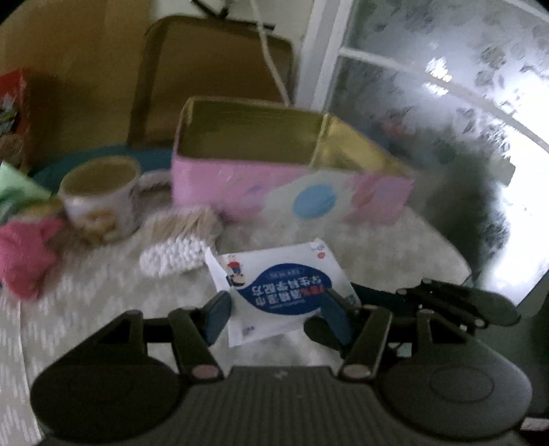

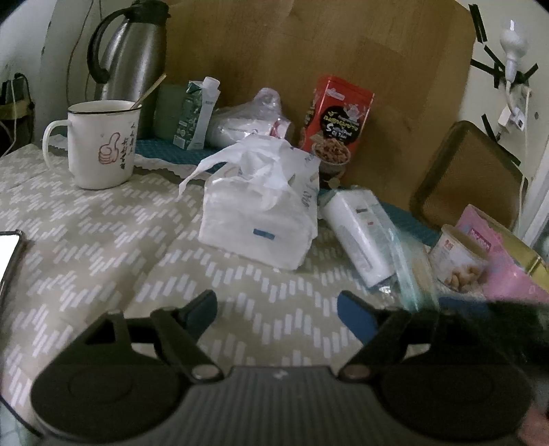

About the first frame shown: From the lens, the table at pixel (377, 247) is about 273 mm away.
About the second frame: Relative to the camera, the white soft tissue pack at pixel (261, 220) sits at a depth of 176 mm.
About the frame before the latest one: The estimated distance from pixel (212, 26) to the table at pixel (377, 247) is 486 mm.
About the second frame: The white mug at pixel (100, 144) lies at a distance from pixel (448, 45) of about 614 mm.
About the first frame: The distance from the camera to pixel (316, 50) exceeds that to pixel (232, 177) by 299 mm.
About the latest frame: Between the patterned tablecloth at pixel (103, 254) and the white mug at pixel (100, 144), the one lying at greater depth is the white mug.
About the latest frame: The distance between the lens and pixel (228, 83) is 414 mm.
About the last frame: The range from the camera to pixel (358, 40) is 358 mm.
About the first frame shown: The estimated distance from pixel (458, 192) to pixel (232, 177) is 434 mm.
